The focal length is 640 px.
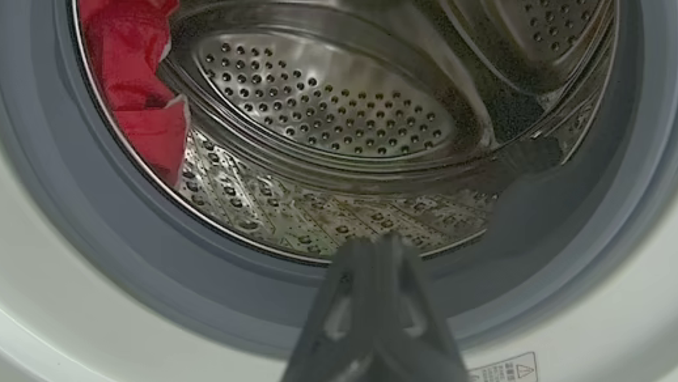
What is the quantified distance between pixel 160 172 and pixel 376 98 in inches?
12.59

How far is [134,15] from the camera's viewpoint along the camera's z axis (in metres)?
0.466

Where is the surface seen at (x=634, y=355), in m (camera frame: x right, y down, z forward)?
(0.174, 0.097, 0.365)

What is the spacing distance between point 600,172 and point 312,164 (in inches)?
17.86

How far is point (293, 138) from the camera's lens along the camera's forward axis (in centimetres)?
74.8

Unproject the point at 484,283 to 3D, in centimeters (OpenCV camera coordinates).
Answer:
(8.7, 5.6, 38.0)

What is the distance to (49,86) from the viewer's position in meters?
0.350

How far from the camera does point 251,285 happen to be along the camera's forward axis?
1.355 feet

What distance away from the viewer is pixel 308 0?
68.5 centimetres

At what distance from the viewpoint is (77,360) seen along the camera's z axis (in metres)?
0.414

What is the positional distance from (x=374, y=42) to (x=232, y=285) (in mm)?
382

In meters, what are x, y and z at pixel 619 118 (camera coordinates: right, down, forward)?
(0.139, -0.036, 0.312)

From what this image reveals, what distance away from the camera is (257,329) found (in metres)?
0.390

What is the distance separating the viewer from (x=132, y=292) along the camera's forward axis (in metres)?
0.384

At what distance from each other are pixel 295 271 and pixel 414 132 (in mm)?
360

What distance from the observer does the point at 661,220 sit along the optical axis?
32.6 cm
